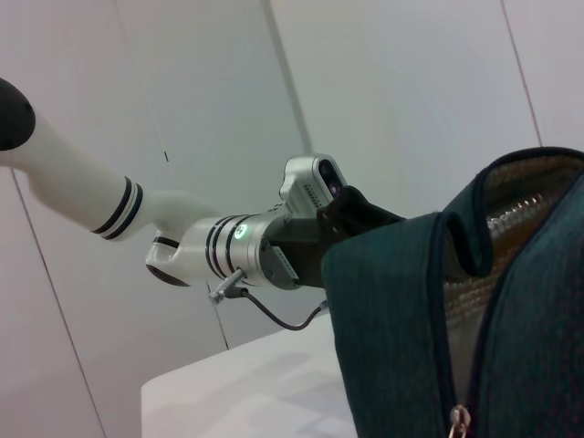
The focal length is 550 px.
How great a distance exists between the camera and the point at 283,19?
1.446 meters

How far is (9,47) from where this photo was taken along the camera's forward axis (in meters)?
1.428

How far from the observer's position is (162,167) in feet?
4.892

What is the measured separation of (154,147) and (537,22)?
1057 mm

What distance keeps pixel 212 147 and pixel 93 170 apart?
1059 mm

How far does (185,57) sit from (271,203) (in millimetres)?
454

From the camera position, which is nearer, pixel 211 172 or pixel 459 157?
pixel 459 157

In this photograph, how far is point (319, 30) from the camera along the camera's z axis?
1.253 metres

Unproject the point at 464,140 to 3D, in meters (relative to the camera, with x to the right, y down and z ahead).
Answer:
(0.262, -0.127, 0.879)

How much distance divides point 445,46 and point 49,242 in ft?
3.634

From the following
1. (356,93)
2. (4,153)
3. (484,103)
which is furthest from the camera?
(356,93)

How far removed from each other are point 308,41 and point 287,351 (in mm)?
884

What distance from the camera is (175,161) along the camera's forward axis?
149.5 centimetres

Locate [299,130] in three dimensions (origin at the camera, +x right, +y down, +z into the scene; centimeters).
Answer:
(0.4, -25.1, 153.5)

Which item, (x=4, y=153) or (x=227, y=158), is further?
(x=227, y=158)

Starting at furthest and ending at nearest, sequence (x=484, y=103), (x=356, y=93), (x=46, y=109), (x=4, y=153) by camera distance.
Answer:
(x=46, y=109)
(x=356, y=93)
(x=484, y=103)
(x=4, y=153)

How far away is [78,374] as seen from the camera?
147.3cm

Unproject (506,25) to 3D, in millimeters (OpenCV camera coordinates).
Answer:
(270, -254, 723)

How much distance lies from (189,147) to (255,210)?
9.75 inches

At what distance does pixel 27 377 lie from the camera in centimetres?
145.6

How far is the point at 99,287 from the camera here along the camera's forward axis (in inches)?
57.98

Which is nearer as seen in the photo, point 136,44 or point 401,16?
point 401,16

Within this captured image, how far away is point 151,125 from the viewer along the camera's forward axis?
1.485 metres
